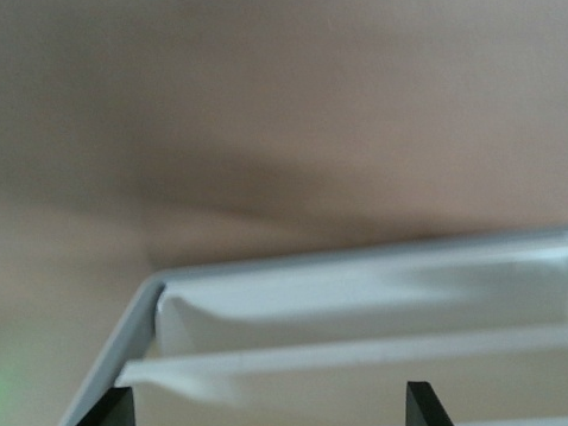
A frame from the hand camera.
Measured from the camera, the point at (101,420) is 12.8 centimetres away.
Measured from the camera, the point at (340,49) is 22.4 centimetres away.
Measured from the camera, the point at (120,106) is 25.5 centimetres away.
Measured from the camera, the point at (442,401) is 21.4 centimetres away.
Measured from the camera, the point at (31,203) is 29.9 centimetres away.
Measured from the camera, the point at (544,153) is 23.9 centimetres away.
